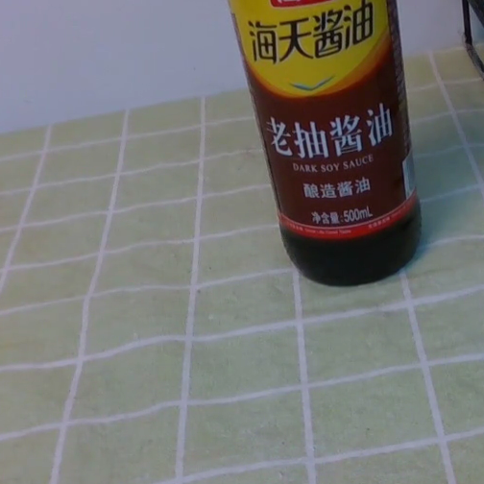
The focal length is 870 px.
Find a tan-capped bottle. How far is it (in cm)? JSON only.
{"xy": [321, 42], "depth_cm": 29.1}
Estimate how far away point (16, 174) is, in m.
0.49
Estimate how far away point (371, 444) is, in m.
0.31
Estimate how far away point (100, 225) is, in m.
0.44
